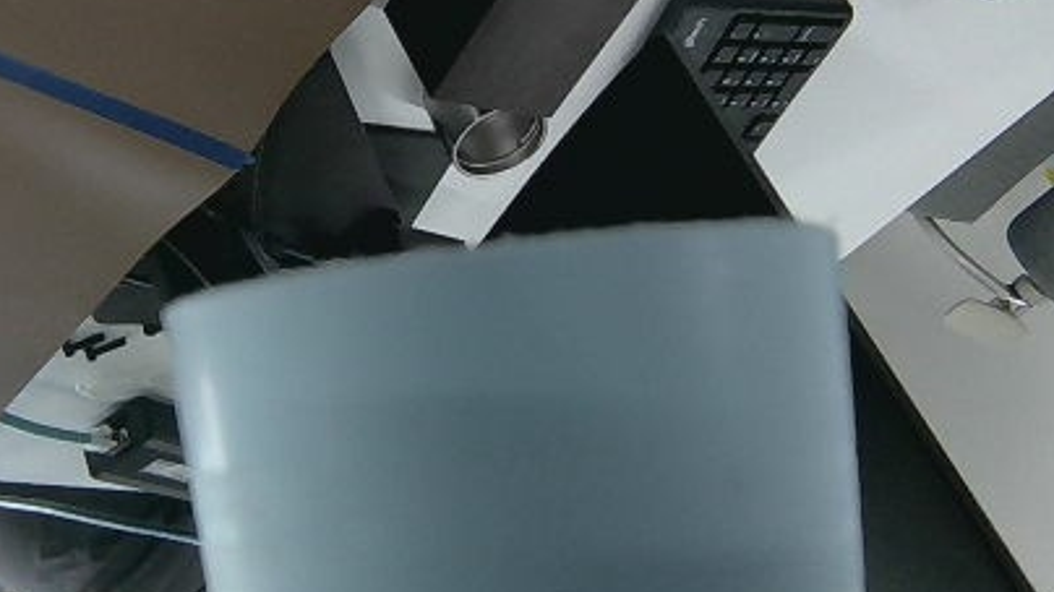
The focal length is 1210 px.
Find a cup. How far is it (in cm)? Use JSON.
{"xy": [530, 488], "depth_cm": 9.8}
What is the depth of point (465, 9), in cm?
55.4
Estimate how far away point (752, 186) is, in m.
0.451
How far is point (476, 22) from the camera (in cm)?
55.1
